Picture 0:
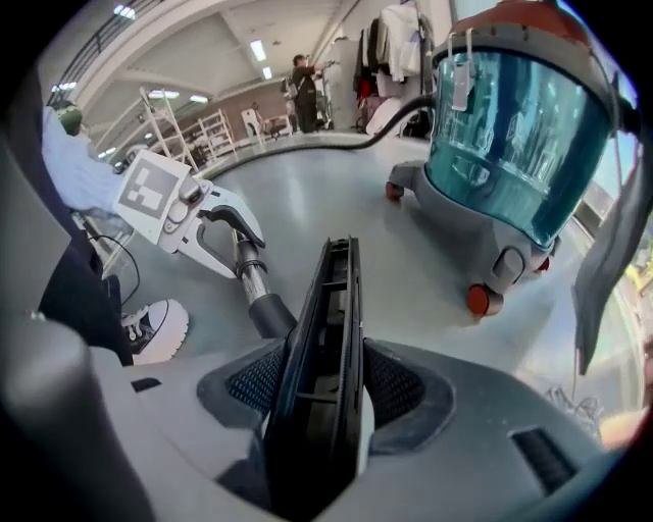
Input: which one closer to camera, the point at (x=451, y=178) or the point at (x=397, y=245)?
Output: the point at (x=451, y=178)
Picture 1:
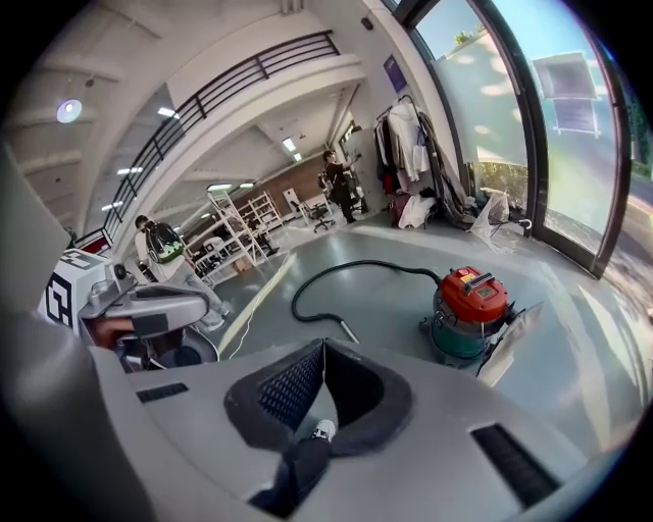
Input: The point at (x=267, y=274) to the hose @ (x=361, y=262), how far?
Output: approx. 1.58 m
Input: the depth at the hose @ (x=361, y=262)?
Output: approx. 1.62 m
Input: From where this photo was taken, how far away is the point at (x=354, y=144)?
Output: approx. 2.59 m
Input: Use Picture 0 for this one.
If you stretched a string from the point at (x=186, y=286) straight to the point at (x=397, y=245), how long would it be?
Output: approx. 0.46 m
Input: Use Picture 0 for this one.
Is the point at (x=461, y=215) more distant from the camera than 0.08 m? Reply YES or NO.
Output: YES
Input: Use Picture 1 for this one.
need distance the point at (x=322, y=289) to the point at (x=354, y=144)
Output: approx. 2.89 m
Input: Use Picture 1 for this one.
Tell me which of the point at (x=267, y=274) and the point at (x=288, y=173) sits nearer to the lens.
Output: the point at (x=267, y=274)
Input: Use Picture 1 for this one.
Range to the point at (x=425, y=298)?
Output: approx. 0.96 m
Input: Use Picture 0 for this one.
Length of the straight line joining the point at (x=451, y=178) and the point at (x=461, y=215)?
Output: approx. 0.06 m
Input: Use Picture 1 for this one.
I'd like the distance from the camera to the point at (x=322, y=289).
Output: approx. 1.53 m
